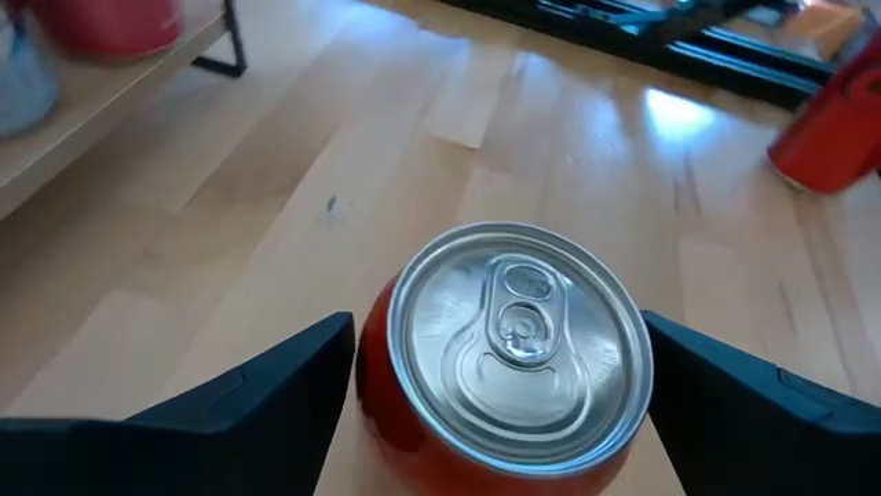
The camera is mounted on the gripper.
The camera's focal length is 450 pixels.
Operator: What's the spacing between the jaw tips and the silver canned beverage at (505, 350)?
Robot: about 0.024 m
